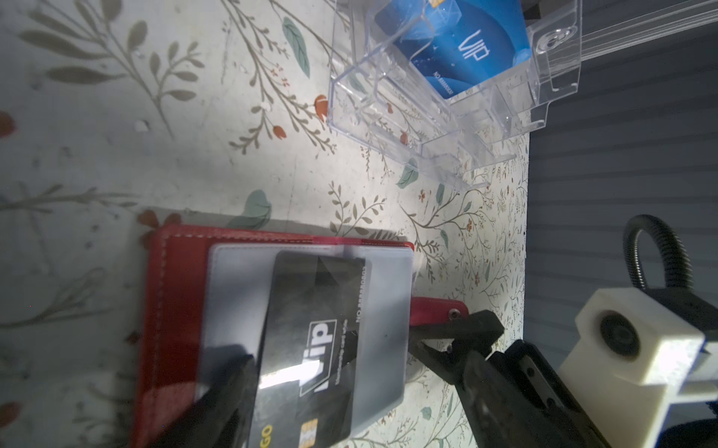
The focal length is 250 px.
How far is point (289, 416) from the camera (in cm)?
9.9
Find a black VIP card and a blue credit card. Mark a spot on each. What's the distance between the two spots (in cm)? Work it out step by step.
Black VIP card: at (305, 392), depth: about 10.4 cm
Blue credit card: at (469, 39), depth: about 13.4 cm
Difference in the image plane: about 17.7 cm
Depth difference = 13.4 - 10.4 = 3.0 cm
Straight-line distance = sqrt(difference in the image plane^2 + depth difference^2) = sqrt(17.7^2 + 3.0^2) = 18.0 cm
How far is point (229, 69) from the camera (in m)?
0.10
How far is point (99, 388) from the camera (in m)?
0.07
